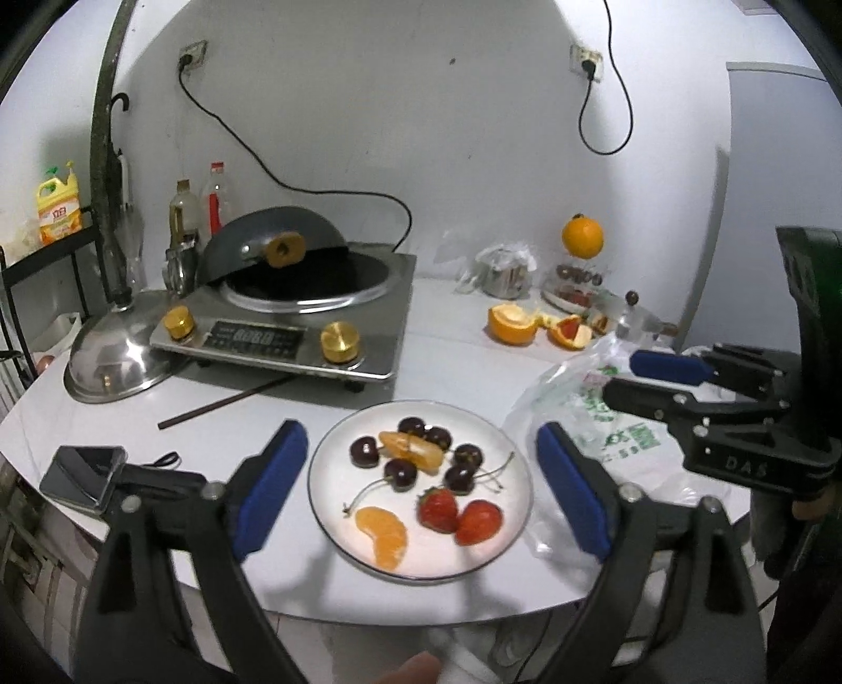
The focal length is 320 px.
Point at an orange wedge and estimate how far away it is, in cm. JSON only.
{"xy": [510, 324], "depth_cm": 48.9}
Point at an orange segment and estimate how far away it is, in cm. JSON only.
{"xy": [378, 523], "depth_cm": 21.2}
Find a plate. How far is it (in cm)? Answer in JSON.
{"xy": [434, 556], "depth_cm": 20.1}
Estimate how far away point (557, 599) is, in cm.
17.0
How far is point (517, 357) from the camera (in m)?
0.485
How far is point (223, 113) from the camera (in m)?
0.530
